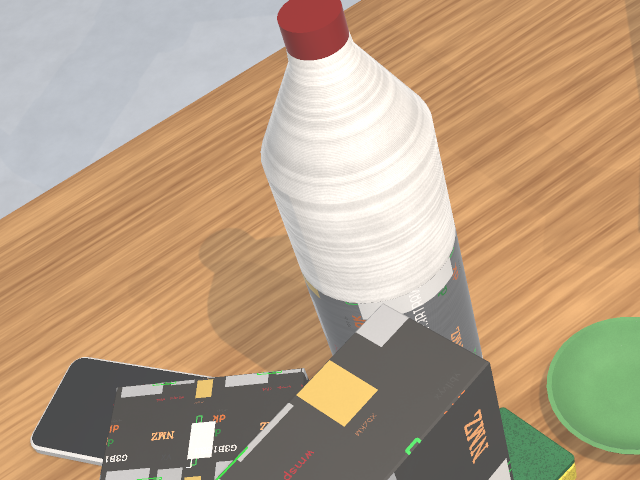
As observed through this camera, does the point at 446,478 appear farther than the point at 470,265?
No

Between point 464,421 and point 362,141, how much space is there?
0.541 ft

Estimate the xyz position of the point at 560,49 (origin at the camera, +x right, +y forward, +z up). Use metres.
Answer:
(0.196, 0.933, 0.155)

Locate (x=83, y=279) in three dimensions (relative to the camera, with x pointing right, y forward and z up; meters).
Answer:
(-0.182, 0.882, -0.030)

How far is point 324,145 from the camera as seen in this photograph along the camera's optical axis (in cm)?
53.4

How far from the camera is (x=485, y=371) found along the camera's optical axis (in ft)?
1.356

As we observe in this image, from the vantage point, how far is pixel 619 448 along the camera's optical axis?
0.665m

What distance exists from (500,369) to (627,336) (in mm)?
82

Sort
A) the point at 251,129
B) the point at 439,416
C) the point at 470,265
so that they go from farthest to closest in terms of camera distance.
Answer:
the point at 251,129 → the point at 470,265 → the point at 439,416

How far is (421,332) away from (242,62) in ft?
6.559

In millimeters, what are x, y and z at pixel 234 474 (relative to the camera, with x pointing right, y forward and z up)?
(-30, 405, -83)

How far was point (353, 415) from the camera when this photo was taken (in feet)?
1.346

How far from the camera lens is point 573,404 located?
2.298 ft

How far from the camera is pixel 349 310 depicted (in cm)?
60.8

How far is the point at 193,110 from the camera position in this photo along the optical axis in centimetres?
98.9

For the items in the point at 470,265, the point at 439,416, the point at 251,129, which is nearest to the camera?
the point at 439,416

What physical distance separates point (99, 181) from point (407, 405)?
0.597 meters

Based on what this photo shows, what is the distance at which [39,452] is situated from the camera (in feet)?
2.547

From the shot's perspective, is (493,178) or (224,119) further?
(224,119)

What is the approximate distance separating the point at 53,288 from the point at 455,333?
370mm

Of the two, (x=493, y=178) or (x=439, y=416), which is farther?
(x=493, y=178)

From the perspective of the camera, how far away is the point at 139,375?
79.4cm

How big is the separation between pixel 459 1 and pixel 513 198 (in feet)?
0.812
